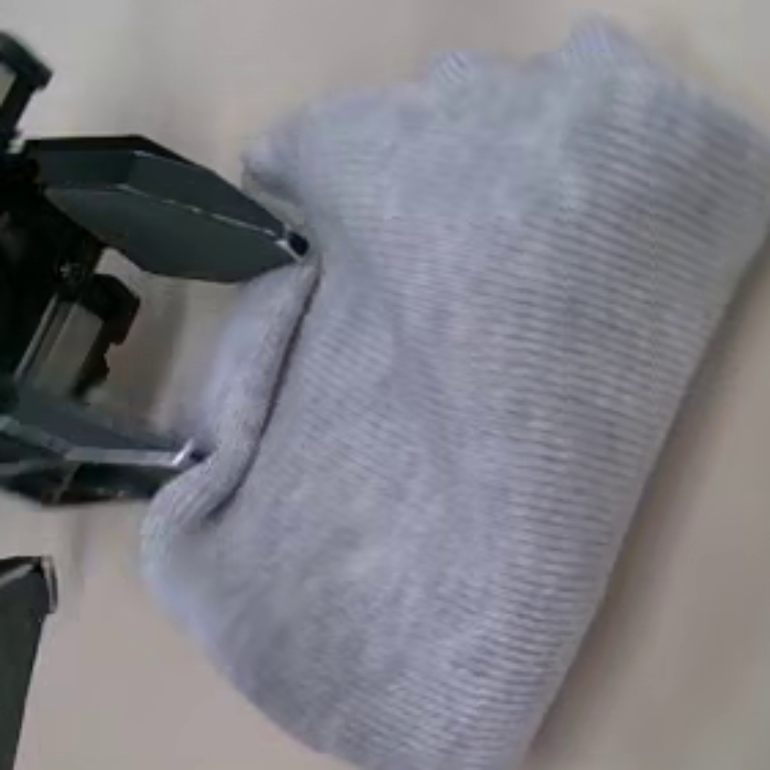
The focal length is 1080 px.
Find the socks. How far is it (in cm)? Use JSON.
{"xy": [475, 401], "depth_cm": 13.0}
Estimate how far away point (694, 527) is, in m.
0.128
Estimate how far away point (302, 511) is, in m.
0.165
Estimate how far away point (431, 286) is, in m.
0.136
